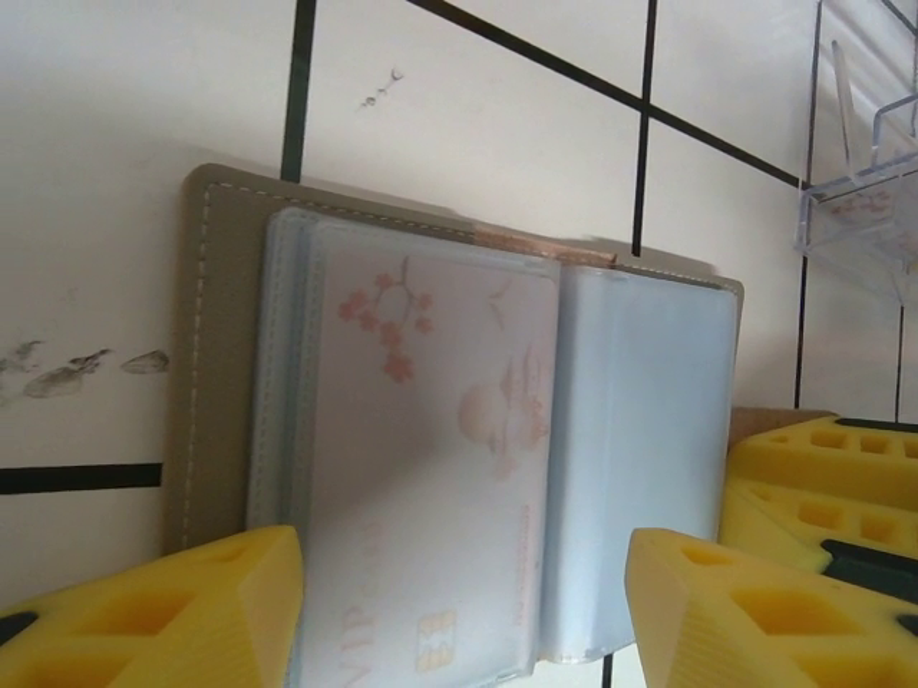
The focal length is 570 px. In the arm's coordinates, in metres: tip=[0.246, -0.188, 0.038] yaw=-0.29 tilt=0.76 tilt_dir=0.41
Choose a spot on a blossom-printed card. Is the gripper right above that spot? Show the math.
Blossom-printed card: at (435, 369)
Spot straight below the gripper: (403, 523)
Offset right in the picture ≈ 0.007 m
Offset up in the picture ≈ 0.030 m
Picture right, in the arm's axes = (cos(yaw), sin(yaw)) = (cos(-0.29), sin(-0.29)) = (0.958, -0.286)
Picture up, in the arm's axes = (-sin(yaw), cos(yaw)) = (0.286, 0.958)
Move = offset right × picture right + offset up × picture up = 0.007 × (0.958, -0.286) + 0.030 × (0.286, 0.958) = (0.015, 0.027) m
New position = tip + move = (0.246, -0.188) + (0.015, 0.027) = (0.261, -0.161) m
Distance to move = √(0.015² + 0.027²) = 0.031 m
Lined up (within 0.02 m)? 0.031 ≥ 0.02, so no
